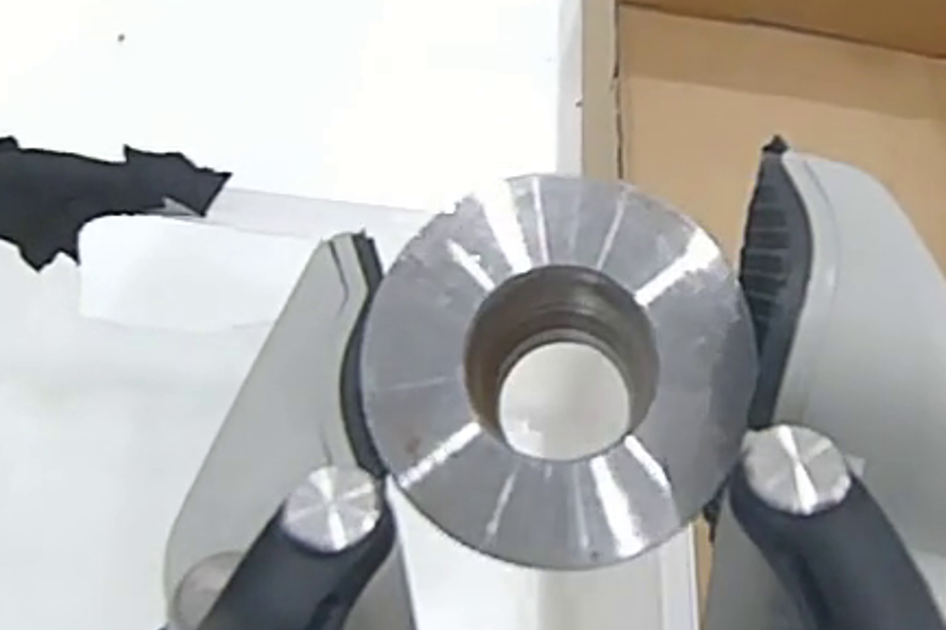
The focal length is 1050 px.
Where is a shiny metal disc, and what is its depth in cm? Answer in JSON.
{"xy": [524, 262], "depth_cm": 11.4}
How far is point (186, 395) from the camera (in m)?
0.32
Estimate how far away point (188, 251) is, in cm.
26.6
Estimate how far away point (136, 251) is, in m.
0.27
